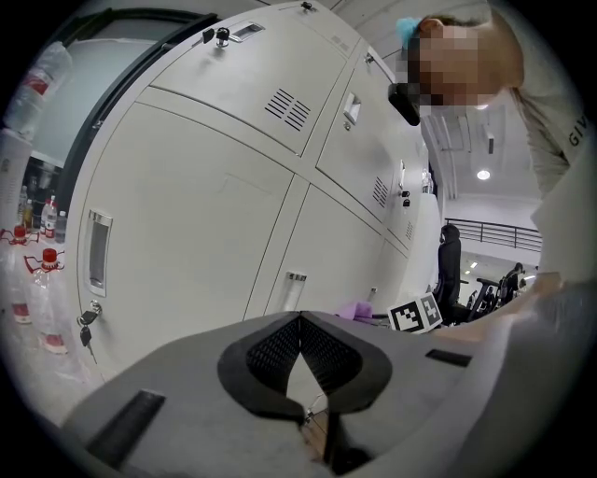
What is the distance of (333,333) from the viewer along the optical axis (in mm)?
69

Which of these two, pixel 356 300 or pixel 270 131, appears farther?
pixel 356 300

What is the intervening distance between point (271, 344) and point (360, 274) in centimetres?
31.4

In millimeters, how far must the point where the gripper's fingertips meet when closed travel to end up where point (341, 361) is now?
56

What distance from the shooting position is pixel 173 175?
4.84 inches

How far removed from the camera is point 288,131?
0.188 meters

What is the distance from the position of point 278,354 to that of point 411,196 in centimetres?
67.7

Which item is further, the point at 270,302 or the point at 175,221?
the point at 270,302

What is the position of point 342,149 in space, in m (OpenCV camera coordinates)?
(0.088, -0.179, 0.249)

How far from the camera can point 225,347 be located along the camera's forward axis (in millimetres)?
51

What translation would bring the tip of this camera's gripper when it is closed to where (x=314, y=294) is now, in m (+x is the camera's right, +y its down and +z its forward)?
(0.022, 0.054, 0.148)

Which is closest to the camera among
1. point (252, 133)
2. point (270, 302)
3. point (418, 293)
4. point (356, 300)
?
point (252, 133)

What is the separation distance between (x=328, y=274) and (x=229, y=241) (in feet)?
0.621

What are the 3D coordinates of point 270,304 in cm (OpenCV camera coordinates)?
(-4.5, 10.7, 21.2)

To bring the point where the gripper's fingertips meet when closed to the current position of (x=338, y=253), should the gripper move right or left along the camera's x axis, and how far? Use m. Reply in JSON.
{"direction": "right", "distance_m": 0.070}

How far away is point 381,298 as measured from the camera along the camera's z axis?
42.6cm

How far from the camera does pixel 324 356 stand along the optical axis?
7.0 cm

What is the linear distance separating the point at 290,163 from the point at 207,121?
12.9 centimetres

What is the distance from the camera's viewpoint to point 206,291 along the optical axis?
160mm

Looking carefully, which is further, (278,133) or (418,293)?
(418,293)

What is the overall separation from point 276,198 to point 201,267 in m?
0.137

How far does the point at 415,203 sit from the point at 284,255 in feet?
2.130

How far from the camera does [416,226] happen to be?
551 mm

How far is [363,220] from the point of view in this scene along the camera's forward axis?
1.005 feet

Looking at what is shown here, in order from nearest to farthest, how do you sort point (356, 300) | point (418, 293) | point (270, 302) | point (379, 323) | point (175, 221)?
point (175, 221) → point (270, 302) → point (379, 323) → point (356, 300) → point (418, 293)

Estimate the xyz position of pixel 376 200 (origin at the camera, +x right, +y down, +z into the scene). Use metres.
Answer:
(0.198, -0.098, 0.328)

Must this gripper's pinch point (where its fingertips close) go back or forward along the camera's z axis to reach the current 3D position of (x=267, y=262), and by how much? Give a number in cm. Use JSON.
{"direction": "forward", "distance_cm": 9.1}
